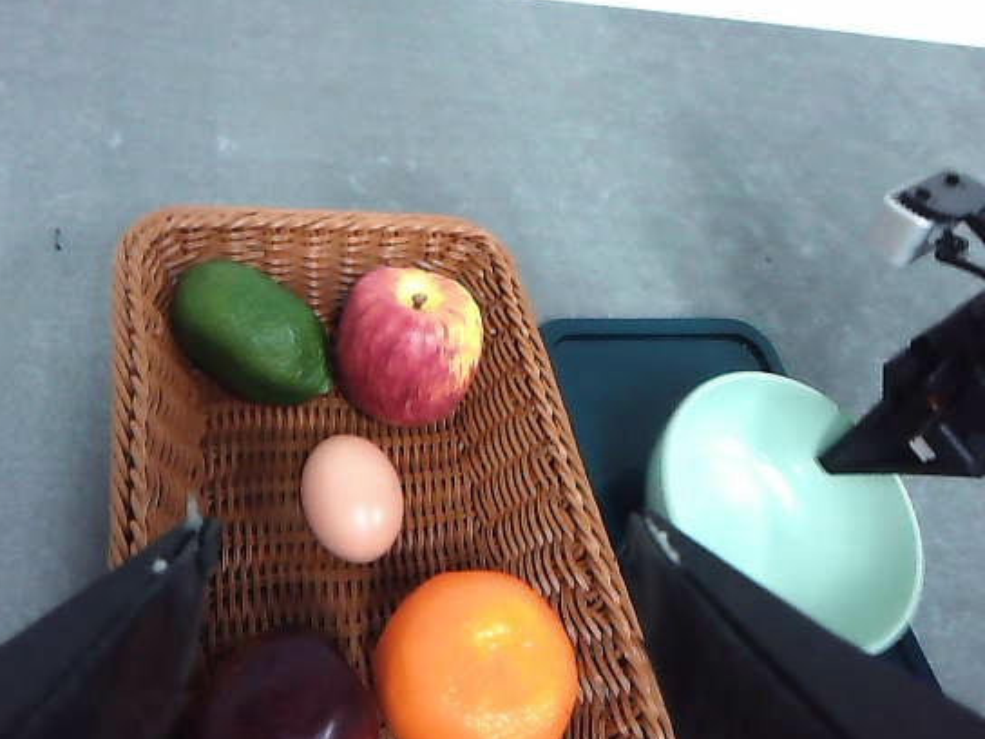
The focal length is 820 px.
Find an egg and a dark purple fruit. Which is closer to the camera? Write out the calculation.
Egg: pixel (352, 486), depth ~ 35.2 cm
Dark purple fruit: pixel (286, 709), depth ~ 27.5 cm
Comparison: 27.5 < 35.2
Closer: dark purple fruit
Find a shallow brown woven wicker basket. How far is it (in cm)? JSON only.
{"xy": [500, 497], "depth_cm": 39.4}
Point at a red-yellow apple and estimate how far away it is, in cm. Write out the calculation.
Location: (411, 323)
Edges: (389, 422), (426, 273)
Size in the image = sqrt((426 - 389)**2 + (422 - 273)**2) = 154 px
Actual size ~ 7.4 cm
Depth = focal length * actual size / size in the image = 820 * 7.4 / 154 = 39.4 cm
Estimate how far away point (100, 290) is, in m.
0.437
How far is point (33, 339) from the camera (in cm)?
41.1
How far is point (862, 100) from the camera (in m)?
0.750
